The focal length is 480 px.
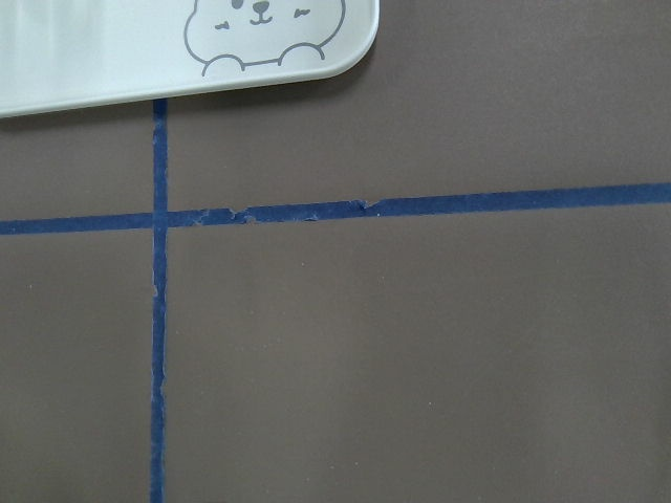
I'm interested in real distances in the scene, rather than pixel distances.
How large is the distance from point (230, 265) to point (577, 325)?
7.63 inches

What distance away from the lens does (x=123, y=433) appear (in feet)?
0.997

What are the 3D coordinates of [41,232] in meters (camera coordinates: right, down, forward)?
(-0.200, -0.012, 0.328)

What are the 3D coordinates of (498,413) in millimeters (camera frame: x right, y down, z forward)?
(84, 85, 251)

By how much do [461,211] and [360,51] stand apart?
0.105 meters

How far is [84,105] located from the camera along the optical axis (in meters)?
0.315

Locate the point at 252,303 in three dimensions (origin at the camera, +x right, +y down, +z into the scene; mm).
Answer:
(-50, 32, 288)

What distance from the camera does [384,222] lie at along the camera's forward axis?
0.890 ft

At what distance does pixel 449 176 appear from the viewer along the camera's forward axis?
264mm

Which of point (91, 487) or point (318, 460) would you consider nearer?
point (318, 460)

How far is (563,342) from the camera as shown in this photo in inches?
9.66

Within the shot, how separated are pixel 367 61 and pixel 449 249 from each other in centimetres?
11.8

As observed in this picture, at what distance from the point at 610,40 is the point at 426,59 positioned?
0.307 feet

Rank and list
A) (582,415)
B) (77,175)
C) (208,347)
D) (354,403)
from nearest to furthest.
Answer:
(582,415) < (354,403) < (208,347) < (77,175)

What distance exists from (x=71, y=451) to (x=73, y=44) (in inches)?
10.64

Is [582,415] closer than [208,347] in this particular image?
Yes

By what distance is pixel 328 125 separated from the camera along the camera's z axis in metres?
0.282

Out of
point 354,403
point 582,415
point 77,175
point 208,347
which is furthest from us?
point 77,175

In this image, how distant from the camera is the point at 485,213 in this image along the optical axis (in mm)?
258

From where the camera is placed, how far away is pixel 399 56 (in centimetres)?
27.4

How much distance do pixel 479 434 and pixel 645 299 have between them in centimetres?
10.7

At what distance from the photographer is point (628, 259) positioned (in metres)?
0.240
